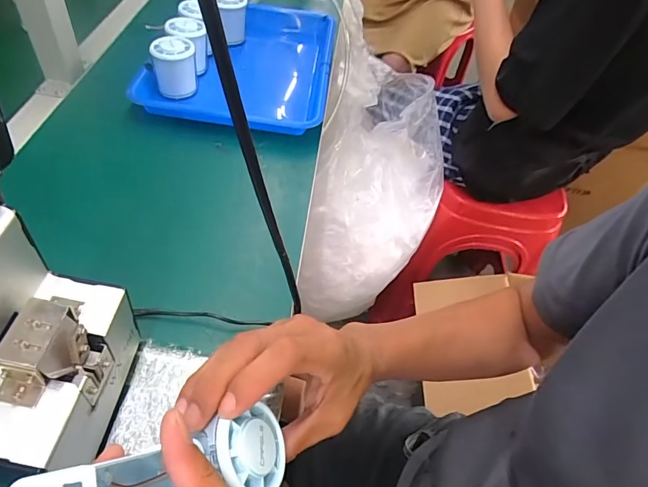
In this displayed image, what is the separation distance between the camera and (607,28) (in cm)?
63.2

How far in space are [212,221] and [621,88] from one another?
24.11 inches

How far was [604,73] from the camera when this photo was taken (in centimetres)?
67.0

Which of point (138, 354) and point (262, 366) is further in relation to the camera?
point (138, 354)

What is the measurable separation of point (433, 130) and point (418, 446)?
0.665 meters

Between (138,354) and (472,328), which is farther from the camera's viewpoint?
(472,328)

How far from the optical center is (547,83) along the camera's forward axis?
2.252ft

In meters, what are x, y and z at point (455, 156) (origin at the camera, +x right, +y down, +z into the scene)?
(0.260, -0.172, 0.938)

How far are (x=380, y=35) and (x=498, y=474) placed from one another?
1298 mm

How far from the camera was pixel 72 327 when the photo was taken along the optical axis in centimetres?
24.2

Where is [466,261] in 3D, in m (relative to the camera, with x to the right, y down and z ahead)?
(0.433, 0.067, 1.399)

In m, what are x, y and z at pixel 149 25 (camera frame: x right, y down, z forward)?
(-0.270, -0.328, 0.642)

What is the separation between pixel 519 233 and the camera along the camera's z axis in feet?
3.209

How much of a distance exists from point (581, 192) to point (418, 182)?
0.763 meters

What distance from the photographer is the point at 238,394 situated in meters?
0.210

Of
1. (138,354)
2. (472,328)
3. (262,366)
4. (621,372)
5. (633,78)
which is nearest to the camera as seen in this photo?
(262,366)

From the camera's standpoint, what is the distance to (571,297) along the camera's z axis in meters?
0.372

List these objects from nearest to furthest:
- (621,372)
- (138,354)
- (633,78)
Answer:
(621,372), (138,354), (633,78)

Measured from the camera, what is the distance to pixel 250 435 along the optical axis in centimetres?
22.2

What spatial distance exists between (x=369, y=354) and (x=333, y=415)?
61 millimetres

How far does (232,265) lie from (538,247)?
79.8 cm

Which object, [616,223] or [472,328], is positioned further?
[472,328]

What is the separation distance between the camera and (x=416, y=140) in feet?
2.890
